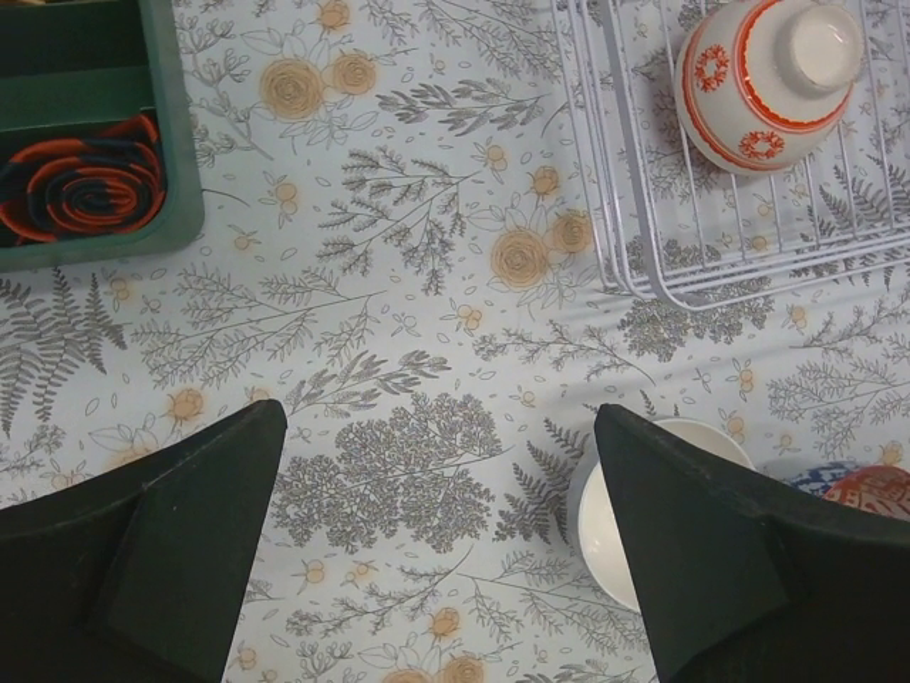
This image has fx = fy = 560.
What's the distance from my viewpoint to the red-white patterned bowl at x=769, y=67 (cm)?
~31.7 centimeters
remaining end effector advance to the green compartmented tray at x=87, y=64 (cm)?
~25.4 centimeters
How far does the camera sit from the dish rack at x=693, y=235 (cm)?
~39.3 centimeters
Do I correct left or right to get aligned with the red-white patterned bowl at x=769, y=67?
right
Test item: indicate whether the green compartmented tray at x=87, y=64 is located left or right of the gripper.
left
